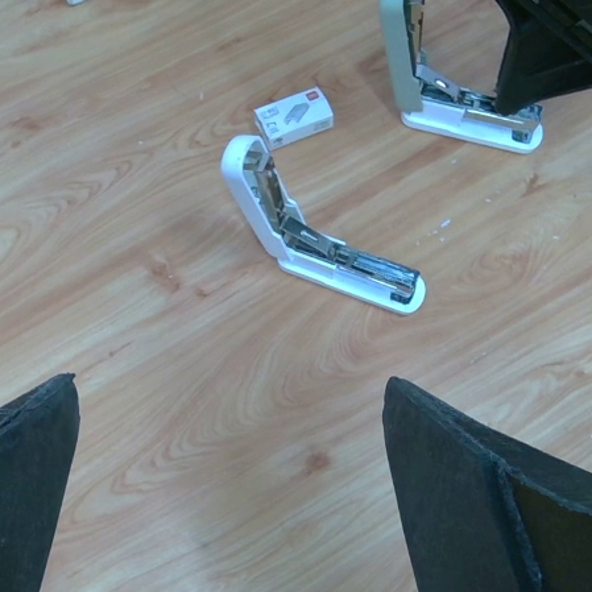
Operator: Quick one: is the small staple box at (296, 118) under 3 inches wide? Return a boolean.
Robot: True
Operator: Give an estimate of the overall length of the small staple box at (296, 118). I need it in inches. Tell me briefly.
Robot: Maybe 2.2 inches.
